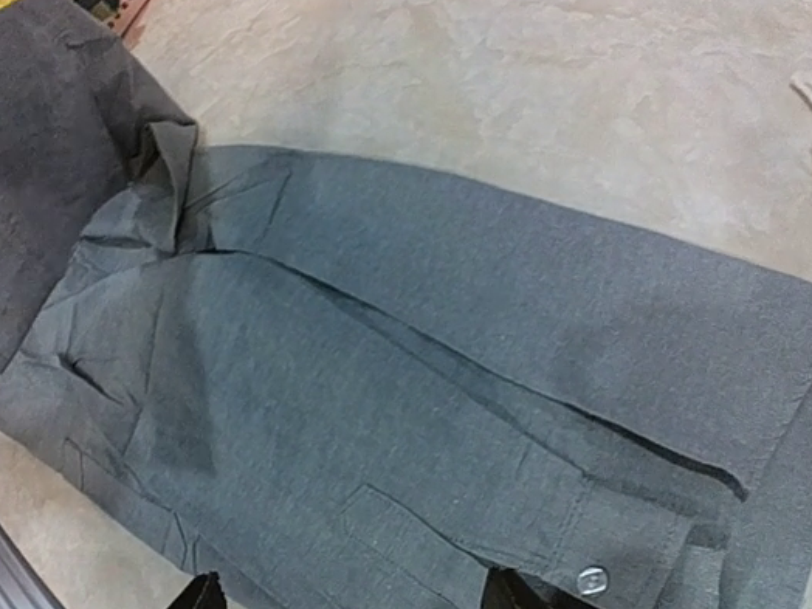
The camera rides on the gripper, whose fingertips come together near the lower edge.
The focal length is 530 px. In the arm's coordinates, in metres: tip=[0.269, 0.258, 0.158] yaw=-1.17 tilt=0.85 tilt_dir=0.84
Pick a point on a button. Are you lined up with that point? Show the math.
Button: pixel (591, 581)
Spot straight below the gripper: (493, 536)
Error right in the image ≈ 0.043 m
Error up in the image ≈ -0.021 m
Image right, in the arm's axes = (cos(yaw), sin(yaw)) = (cos(-1.17), sin(-1.17)) = (0.390, -0.921)
Image up, in the arm's axes = (-sin(yaw), cos(yaw)) = (0.921, 0.390)
Move = error right * image right + error up * image up = 0.043 * (0.390, -0.921) + (-0.021) * (0.921, 0.390) = (-0.003, -0.048) m
New position = tip + move = (0.269, 0.258) + (-0.003, -0.048) = (0.266, 0.210) m
Distance to move = sqrt((-0.003)^2 + (-0.048)^2) = 0.048 m
Lined up (within 0.02 m)? 0.048 >= 0.02, so no
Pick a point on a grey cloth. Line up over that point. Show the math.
Grey cloth: pixel (350, 383)
Spot straight below the gripper: (493, 536)
Error right in the image ≈ -0.062 m
Error up in the image ≈ 0.075 m
Image right, in the arm's axes = (cos(yaw), sin(yaw)) = (cos(-1.17), sin(-1.17)) = (0.390, -0.921)
Image up, in the arm's axes = (-sin(yaw), cos(yaw)) = (0.921, 0.390)
Move = error right * image right + error up * image up = -0.062 * (0.390, -0.921) + 0.075 * (0.921, 0.390) = (0.045, 0.086) m
New position = tip + move = (0.269, 0.258) + (0.045, 0.086) = (0.314, 0.344) m
Distance to move = sqrt(0.045^2 + 0.086^2) = 0.097 m
Lined up already (within 0.02 m)? 0.097 >= 0.02, so no
